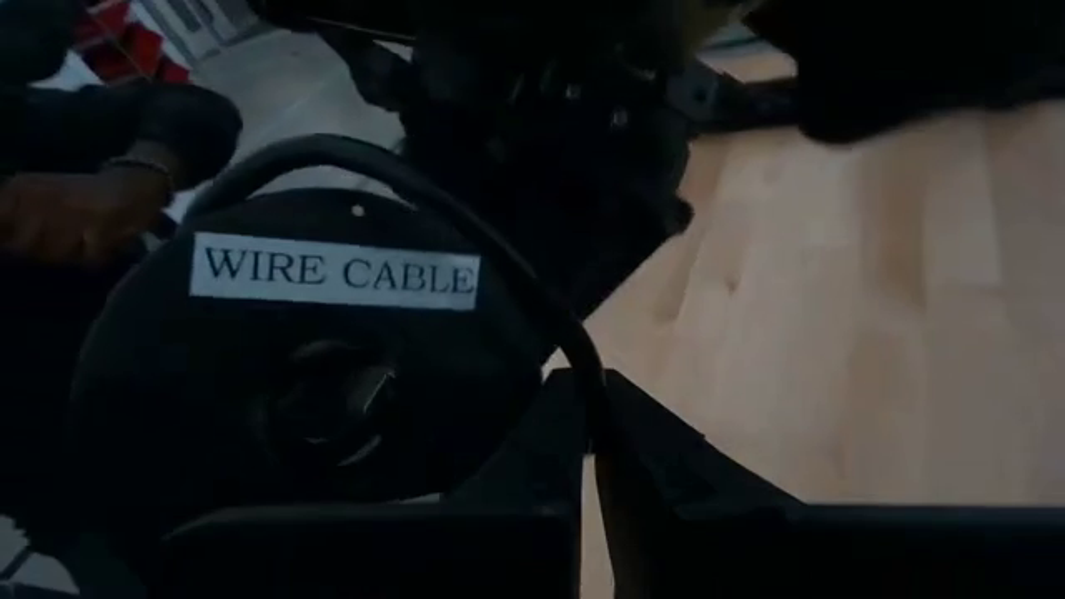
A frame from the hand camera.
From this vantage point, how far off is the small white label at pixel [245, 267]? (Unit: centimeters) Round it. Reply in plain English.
The distance between the lens and the small white label at pixel [245, 267] is 10 cm.

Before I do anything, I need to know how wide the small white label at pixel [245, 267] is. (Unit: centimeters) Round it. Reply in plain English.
The width of the small white label at pixel [245, 267] is 1 cm.

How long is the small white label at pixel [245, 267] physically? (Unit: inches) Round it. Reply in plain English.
Measured end to end, the small white label at pixel [245, 267] is approximately 2 in.

